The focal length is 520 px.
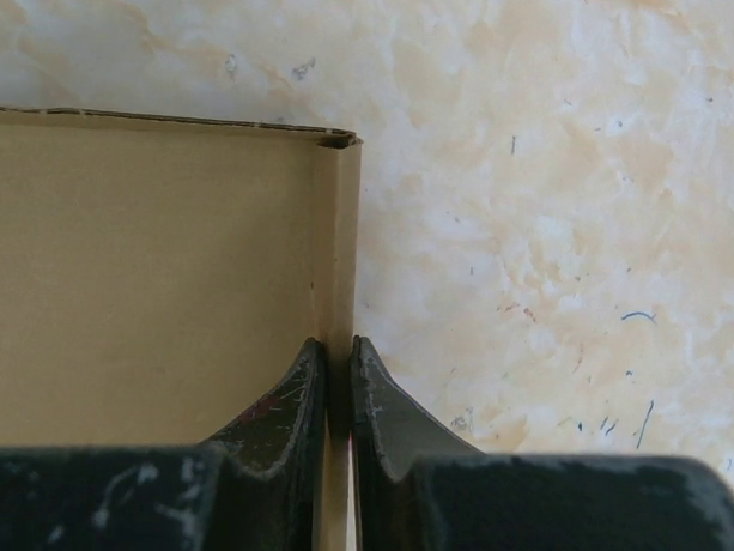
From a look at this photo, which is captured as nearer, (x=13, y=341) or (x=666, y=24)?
(x=13, y=341)

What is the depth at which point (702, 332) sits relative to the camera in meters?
0.260

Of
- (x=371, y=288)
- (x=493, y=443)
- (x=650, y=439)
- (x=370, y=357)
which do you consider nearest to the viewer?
(x=370, y=357)

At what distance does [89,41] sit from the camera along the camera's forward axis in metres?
0.163

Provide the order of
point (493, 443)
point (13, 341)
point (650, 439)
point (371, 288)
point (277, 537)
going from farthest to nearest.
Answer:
point (650, 439), point (493, 443), point (371, 288), point (13, 341), point (277, 537)

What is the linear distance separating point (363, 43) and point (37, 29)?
0.108 m

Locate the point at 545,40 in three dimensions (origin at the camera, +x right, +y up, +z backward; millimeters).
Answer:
(74, 98, -216)

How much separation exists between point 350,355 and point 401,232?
85 mm

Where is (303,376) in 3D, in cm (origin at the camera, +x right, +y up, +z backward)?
(-1.4, -2.2, -11.0)

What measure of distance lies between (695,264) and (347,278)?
0.690 feet

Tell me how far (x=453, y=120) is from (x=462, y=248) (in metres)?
0.051

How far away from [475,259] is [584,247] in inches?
2.17

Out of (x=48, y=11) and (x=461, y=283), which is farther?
(x=461, y=283)

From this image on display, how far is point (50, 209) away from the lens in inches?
5.83

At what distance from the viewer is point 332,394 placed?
10.1cm

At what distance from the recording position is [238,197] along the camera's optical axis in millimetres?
154

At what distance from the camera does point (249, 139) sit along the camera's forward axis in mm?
152

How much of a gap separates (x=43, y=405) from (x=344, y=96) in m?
0.147

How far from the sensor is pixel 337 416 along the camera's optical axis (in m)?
0.127

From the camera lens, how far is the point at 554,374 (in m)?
0.234

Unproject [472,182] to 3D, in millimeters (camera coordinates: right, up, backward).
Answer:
(43, 38, -211)

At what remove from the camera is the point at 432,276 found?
0.210 metres
